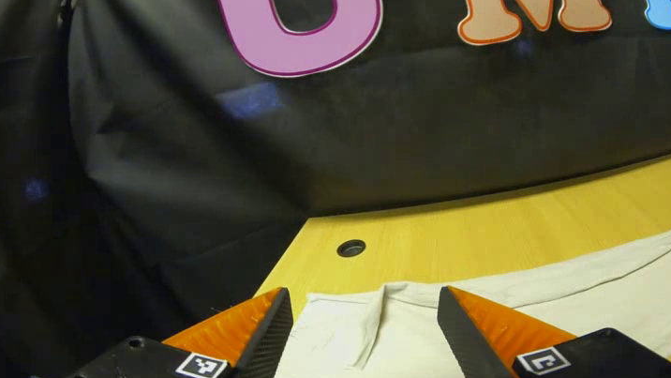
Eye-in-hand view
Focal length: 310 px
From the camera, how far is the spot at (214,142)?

54.6 cm from the camera.

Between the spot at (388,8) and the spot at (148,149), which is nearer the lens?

Going with the spot at (388,8).

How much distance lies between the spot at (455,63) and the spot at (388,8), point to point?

Around 13.9 cm, point to point.

